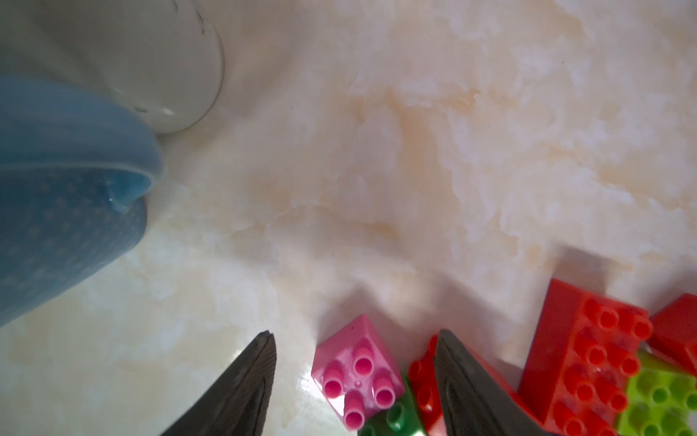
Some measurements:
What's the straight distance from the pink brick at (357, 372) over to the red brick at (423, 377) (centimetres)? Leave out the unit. 3.7
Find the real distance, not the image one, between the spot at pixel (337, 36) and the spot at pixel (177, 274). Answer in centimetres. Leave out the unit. 13.6
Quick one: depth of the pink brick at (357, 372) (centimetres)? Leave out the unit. 10.2
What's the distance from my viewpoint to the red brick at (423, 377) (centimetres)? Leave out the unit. 11.6
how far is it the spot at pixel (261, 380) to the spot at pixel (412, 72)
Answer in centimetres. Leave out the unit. 13.8
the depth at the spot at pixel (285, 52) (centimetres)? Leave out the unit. 11.8
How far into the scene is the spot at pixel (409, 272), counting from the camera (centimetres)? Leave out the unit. 12.6
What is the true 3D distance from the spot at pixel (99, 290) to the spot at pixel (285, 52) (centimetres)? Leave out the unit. 14.5
